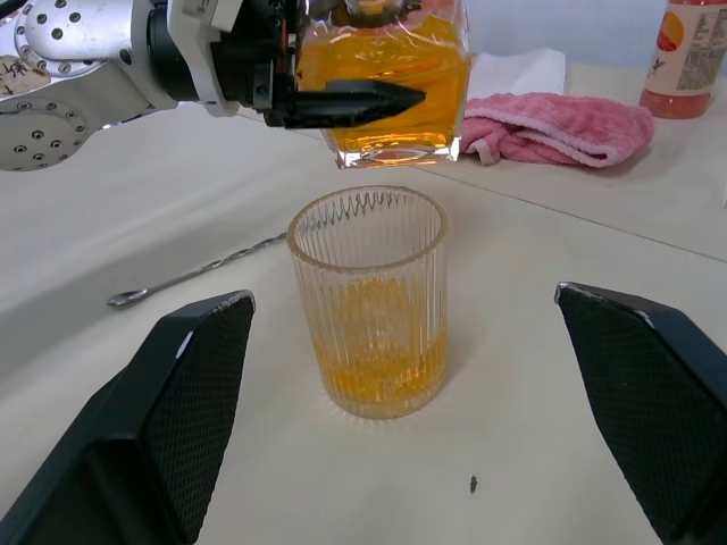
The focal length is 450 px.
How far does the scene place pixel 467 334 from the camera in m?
0.256

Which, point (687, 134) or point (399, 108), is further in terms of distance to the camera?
point (687, 134)

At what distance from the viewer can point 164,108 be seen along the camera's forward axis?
9.98 inches

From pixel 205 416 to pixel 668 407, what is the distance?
0.073 m

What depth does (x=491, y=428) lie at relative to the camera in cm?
20.9

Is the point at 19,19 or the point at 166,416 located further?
the point at 19,19

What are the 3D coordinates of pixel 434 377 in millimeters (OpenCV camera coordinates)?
(34, 54, 217)

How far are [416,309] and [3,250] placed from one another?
384 mm

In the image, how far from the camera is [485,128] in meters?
0.417

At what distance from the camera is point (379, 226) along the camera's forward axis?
0.724 ft

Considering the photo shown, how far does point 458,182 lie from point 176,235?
24.8 centimetres

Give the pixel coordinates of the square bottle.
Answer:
(389,57)

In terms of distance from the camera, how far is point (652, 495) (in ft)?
0.236

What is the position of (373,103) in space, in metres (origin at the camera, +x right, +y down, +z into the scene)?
(0.004, -0.074, 0.204)

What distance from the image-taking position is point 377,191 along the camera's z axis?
21.7 centimetres

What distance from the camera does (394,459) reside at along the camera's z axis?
0.202 metres

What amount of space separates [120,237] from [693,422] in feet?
1.331

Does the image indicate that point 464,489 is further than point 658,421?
Yes
